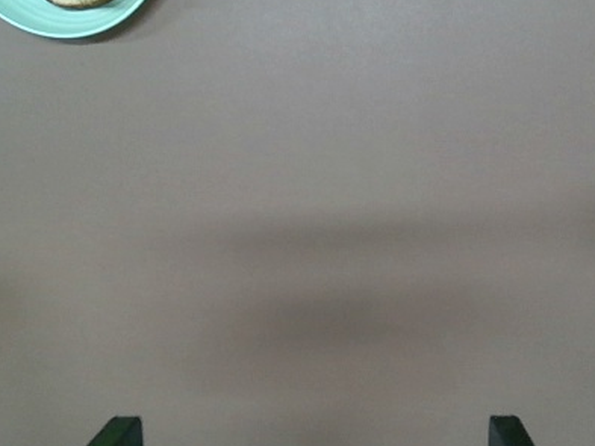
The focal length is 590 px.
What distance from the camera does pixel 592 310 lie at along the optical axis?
1.841 ft

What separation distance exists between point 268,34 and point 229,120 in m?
0.088

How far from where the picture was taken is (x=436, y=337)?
0.587m

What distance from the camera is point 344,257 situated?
0.580 metres

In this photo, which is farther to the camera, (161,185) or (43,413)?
(43,413)

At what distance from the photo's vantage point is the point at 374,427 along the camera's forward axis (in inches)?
24.31

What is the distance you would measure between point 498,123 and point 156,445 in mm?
490

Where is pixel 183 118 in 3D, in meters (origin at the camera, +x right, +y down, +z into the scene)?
(-0.107, -0.100, 0.569)

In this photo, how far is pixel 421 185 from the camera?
55.5 cm

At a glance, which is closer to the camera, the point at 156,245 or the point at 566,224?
the point at 566,224

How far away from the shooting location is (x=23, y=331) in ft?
2.101

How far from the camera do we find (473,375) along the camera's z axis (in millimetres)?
591

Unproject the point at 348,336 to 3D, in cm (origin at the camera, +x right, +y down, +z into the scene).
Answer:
(5.3, 11.5, 59.8)

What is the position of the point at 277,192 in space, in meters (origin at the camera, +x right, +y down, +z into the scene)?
(-0.018, -0.030, 0.574)

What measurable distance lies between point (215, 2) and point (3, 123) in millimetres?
239

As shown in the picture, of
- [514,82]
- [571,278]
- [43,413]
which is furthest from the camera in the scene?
[43,413]

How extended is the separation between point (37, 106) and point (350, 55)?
305mm

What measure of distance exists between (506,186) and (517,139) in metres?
0.046

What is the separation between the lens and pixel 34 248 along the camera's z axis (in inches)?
24.31

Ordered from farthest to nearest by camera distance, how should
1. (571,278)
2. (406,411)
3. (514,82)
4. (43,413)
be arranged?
(43,413), (406,411), (571,278), (514,82)

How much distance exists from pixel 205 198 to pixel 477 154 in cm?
26.6

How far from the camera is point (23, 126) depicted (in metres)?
0.590

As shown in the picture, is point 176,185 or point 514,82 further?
point 176,185
